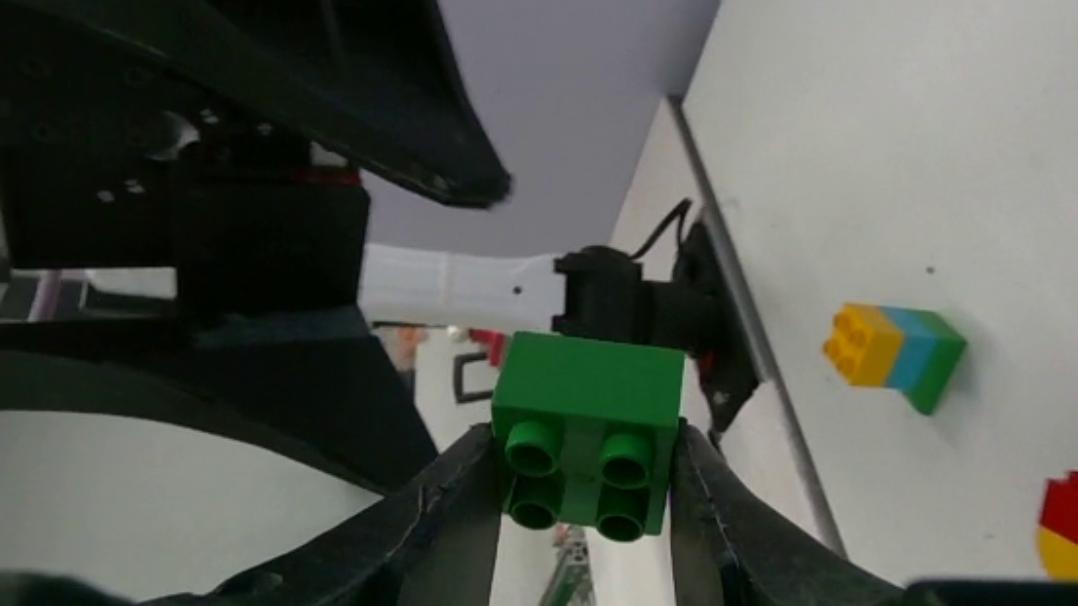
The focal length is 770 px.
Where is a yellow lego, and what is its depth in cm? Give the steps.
Location: (864, 343)
Edges: (848, 380), (877, 308)
Size in the image = √((877 - 848)² + (380 - 308)²) = 78 px
Physical size ≈ 4.0 cm
Distance from the camera = focal length · physical size / size in the image = 770 · 4.0 / 78 = 39.5 cm
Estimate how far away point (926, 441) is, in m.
0.409
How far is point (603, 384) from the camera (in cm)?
13.1
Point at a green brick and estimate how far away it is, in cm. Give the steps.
Location: (583, 412)
Edges: (493, 423), (670, 448)
Size in the image = √((670 - 493)² + (448 - 423)²) = 179 px
Physical size ≈ 3.0 cm
Distance from the camera = focal length · physical size / size in the image = 770 · 3.0 / 179 = 12.9 cm
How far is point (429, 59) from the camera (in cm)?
15.9
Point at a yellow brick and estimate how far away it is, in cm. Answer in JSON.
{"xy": [1069, 564], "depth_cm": 28.4}
